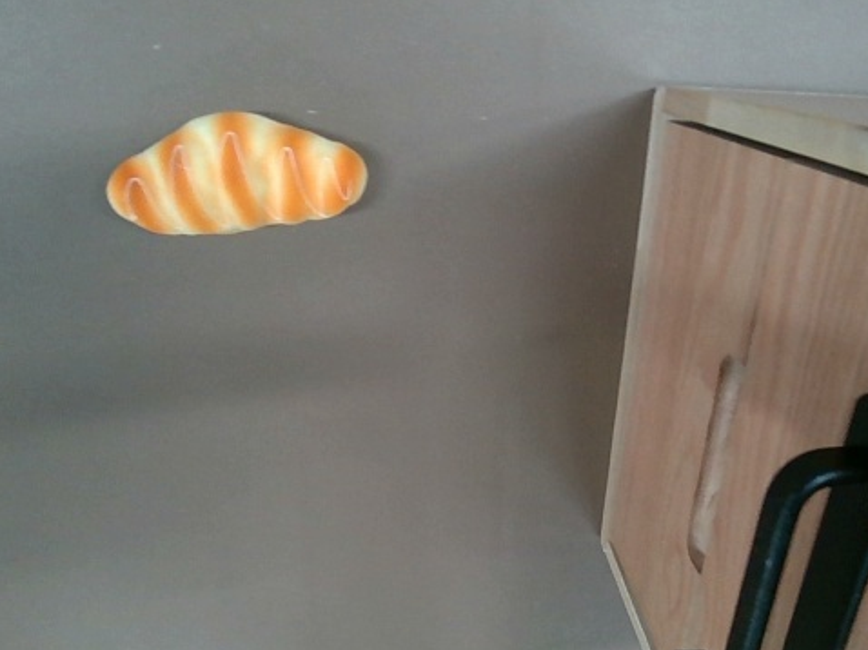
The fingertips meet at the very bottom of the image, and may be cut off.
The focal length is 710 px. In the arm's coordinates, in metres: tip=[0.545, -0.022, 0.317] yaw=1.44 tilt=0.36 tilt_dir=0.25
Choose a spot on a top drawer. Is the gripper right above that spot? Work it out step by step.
Top drawer: at (834, 416)
Going straight down, the gripper lands at: (420, 250)
Error right in the image ≈ 0.143 m
Error up in the image ≈ -0.003 m
Image right, in the arm's axes = (cos(yaw), sin(yaw)) = (cos(1.44), sin(1.44)) = (0.130, 0.991)
Image up, in the arm's axes = (-sin(yaw), cos(yaw)) = (-0.991, 0.130)
Move = error right · image right + error up · image up = 0.143 · (0.130, 0.991) + (-0.003) · (-0.991, 0.130) = (0.022, 0.141) m
Goal = tip + move = (0.545, -0.022) + (0.022, 0.141) = (0.567, 0.119) m
Length of the move = √(0.022² + 0.141²) = 0.143 m
Lined up (within 0.02 m)? 0.143 ≥ 0.02, so no
